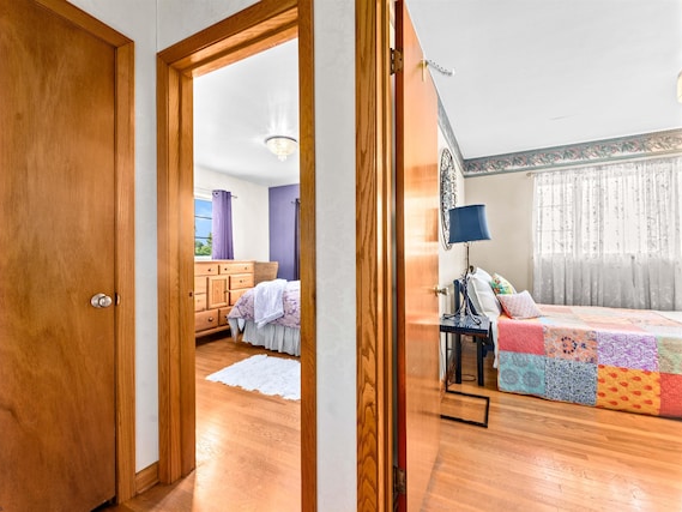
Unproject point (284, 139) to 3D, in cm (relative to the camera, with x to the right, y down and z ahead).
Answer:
(-62, -128, 353)

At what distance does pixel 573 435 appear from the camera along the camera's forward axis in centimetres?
200

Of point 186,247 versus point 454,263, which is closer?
point 186,247

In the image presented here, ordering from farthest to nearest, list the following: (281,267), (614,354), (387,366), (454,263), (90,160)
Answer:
(281,267) → (454,263) → (614,354) → (90,160) → (387,366)

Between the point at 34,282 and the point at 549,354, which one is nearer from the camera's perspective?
the point at 34,282

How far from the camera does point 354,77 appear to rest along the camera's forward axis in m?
1.05

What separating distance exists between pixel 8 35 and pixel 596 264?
5249 millimetres

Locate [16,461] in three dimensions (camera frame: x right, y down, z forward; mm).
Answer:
(-1102, 695, 1068)

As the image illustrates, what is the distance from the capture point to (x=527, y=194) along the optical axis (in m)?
4.37

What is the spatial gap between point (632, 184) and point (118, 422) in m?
5.29

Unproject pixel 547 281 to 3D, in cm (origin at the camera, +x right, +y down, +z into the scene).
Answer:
(268, 33, 424)

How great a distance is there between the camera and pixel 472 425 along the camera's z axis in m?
2.09

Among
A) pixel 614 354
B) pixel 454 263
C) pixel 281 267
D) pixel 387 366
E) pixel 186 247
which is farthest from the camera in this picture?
pixel 281 267

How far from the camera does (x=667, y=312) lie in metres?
3.43

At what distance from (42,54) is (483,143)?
4058 mm

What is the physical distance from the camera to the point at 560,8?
1.83 meters

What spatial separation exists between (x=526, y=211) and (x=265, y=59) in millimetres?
3809

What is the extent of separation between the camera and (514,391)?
2576mm

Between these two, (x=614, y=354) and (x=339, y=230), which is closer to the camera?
(x=339, y=230)

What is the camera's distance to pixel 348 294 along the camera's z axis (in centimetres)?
107

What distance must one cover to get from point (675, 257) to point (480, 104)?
9.66 feet

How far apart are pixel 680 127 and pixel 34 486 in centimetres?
584

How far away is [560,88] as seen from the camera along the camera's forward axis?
2693 millimetres
